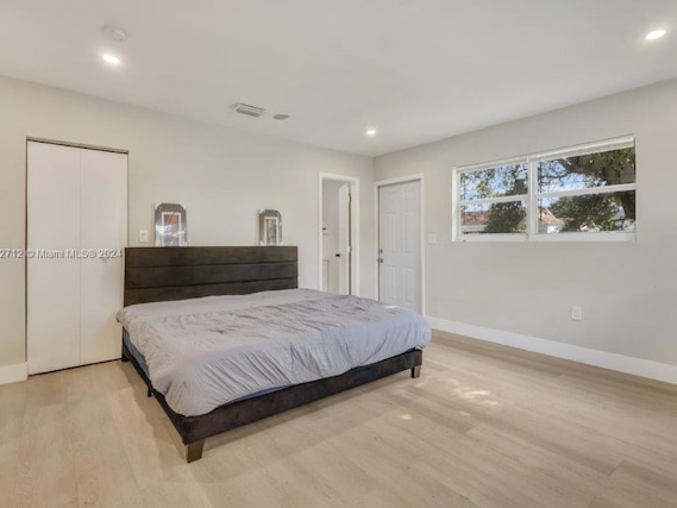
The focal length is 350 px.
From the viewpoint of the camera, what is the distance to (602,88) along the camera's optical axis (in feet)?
9.93

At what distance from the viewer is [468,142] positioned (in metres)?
4.33

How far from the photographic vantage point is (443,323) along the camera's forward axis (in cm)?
462

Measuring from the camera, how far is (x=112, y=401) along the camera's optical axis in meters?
2.63

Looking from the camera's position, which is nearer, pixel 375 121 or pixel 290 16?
pixel 290 16

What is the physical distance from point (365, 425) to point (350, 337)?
1.88 feet

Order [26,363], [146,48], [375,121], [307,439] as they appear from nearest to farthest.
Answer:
[307,439]
[146,48]
[26,363]
[375,121]

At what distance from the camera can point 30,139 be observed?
3087 millimetres

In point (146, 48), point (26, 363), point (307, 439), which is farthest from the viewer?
point (26, 363)

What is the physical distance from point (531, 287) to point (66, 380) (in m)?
4.56

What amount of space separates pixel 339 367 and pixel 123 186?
2817mm

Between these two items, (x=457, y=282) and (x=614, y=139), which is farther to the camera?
(x=457, y=282)

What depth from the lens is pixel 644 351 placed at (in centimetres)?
297

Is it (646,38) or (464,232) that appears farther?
(464,232)

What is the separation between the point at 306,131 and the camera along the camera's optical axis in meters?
4.33

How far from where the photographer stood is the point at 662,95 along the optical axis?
288 centimetres

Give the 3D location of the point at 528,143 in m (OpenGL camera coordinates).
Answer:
(2.09, 1.21, -3.75)

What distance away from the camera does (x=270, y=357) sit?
2090 mm

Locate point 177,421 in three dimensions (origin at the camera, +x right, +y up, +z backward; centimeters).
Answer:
(-87, -91, -191)

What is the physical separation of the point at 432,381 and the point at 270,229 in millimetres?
2677

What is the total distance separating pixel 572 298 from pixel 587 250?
490 mm

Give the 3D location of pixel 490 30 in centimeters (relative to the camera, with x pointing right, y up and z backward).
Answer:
(100, 146, -224)

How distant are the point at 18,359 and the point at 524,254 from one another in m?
4.95
